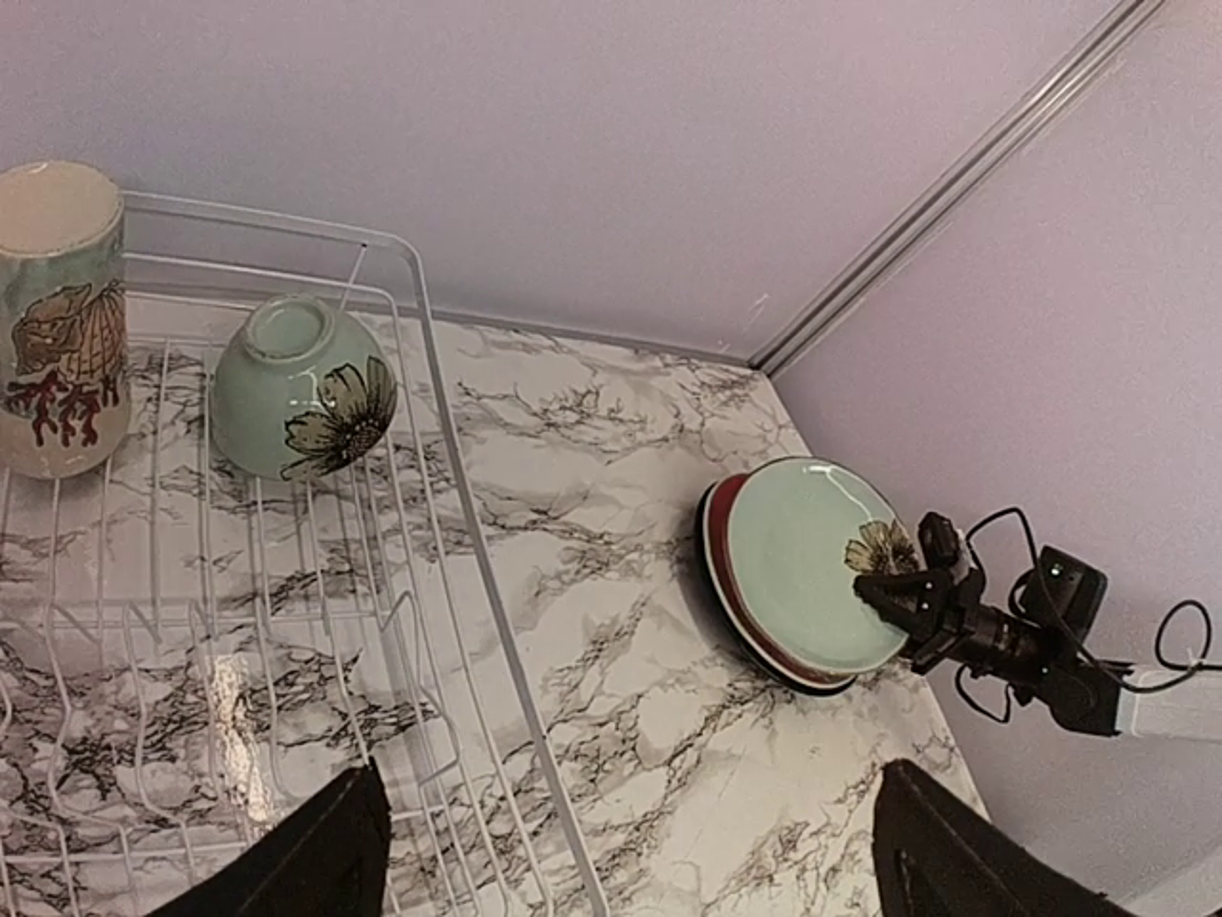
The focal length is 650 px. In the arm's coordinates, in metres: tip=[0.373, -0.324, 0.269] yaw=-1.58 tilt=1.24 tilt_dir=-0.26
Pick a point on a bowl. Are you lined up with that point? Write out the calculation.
Bowl: at (306, 383)
Where the gripper would land if it went straight down: (329, 873)
Offset right in the picture ~ -0.085 m
Offset up in the picture ~ 0.220 m
Picture right, in the arm's axes = (cos(yaw), sin(yaw)) = (cos(-1.58), sin(-1.58)) = (-0.009, -1.000)
Picture up, in the arm's axes = (-sin(yaw), cos(yaw)) = (1.000, -0.009)
Move = offset right * picture right + offset up * picture up = -0.085 * (-0.009, -1.000) + 0.220 * (1.000, -0.009) = (0.221, 0.083) m
Goal = tip + move = (0.373, -0.324) + (0.221, 0.083) = (0.594, -0.241) m
Distance to move = sqrt(0.221**2 + 0.083**2) = 0.236 m
Lined up (within 0.02 m)? 0.236 >= 0.02, so no
